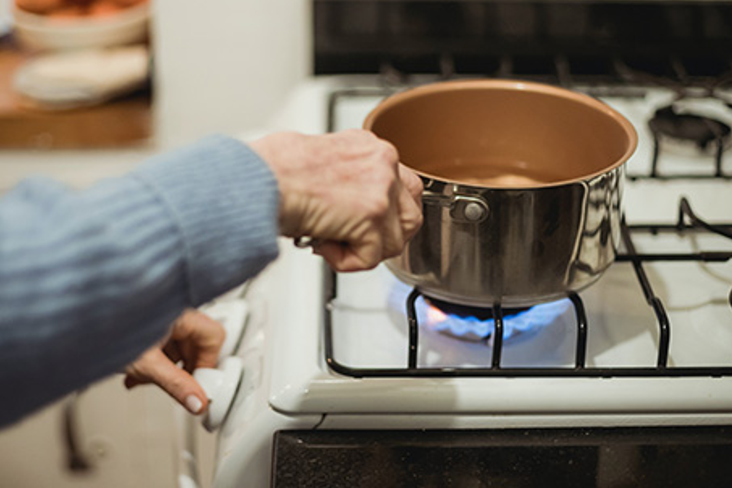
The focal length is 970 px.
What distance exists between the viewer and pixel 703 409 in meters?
0.67

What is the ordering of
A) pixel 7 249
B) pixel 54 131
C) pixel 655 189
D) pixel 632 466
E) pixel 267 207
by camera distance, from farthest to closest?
pixel 54 131 → pixel 655 189 → pixel 632 466 → pixel 267 207 → pixel 7 249

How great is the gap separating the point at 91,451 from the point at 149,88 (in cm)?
48

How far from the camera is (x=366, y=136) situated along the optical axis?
599mm

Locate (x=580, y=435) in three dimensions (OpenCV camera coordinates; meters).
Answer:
(0.15, 0.13, 0.67)

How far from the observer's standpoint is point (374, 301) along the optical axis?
778mm

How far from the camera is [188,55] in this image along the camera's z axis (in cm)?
113

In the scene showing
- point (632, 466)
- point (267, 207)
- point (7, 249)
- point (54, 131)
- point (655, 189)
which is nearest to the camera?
point (7, 249)

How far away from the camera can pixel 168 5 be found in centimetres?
110

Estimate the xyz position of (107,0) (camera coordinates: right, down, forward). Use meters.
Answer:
(-0.37, -0.35, 1.37)

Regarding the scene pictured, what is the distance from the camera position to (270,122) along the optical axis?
1.15 meters

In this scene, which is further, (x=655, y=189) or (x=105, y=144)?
(x=105, y=144)

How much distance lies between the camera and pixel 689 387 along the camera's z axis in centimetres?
68

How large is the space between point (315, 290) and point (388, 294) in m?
0.06

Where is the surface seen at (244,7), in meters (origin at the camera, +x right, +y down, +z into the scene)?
(-0.14, -0.27, 1.11)

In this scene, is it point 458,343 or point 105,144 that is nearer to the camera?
point 458,343

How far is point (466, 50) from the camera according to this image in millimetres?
1124

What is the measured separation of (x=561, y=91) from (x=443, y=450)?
33 centimetres

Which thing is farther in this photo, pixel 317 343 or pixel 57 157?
pixel 57 157

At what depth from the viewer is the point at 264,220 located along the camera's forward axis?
20.0 inches

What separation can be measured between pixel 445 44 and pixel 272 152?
0.62m

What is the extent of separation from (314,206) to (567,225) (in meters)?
0.19

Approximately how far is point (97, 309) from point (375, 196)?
0.62ft
